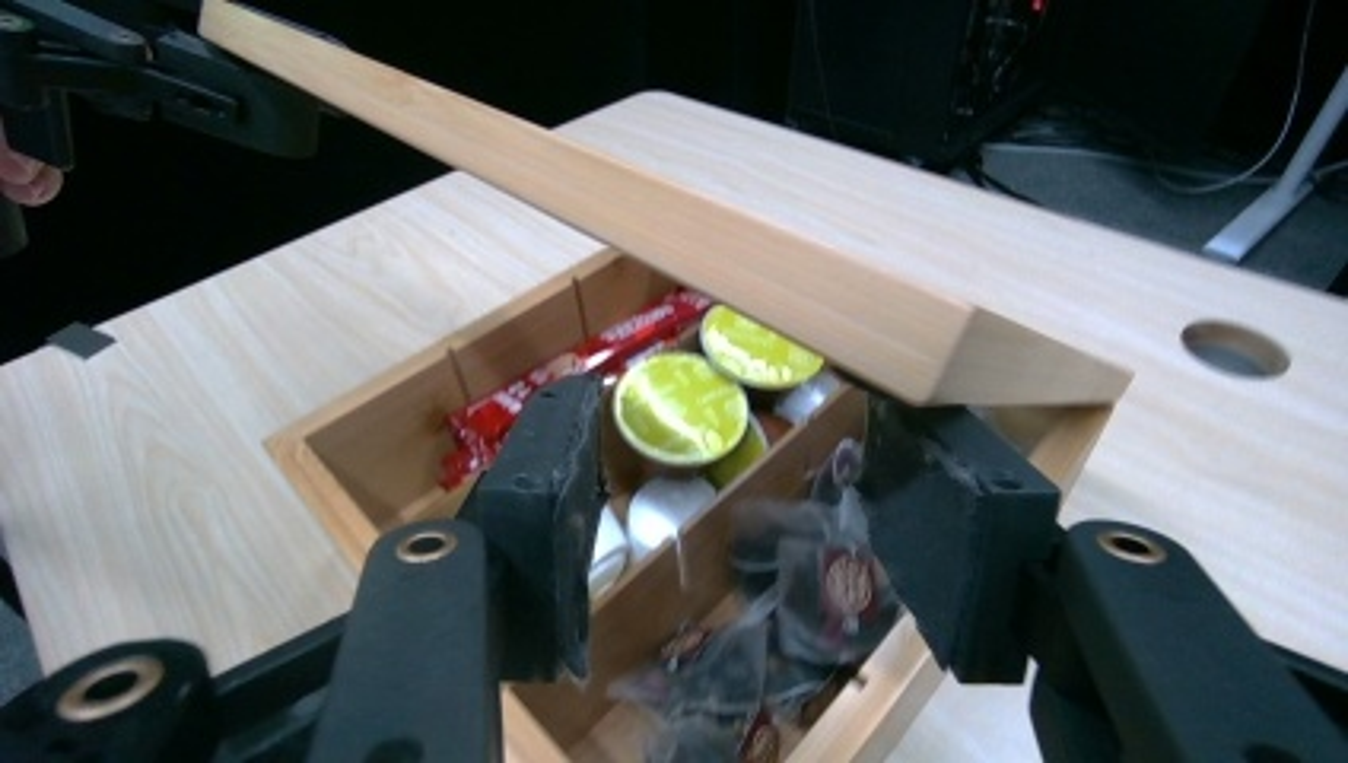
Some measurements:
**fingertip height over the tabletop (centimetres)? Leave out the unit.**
18.1

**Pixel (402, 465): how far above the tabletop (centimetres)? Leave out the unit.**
3.4

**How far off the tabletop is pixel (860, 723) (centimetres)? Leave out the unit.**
7.6

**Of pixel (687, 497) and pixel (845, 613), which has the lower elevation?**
pixel (687, 497)

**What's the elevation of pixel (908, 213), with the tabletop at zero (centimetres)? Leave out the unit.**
0.0

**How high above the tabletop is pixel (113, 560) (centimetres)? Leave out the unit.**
0.0

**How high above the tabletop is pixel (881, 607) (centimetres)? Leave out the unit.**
6.3

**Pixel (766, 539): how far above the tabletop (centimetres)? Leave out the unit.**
5.4

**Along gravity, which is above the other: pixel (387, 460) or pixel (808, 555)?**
pixel (808, 555)

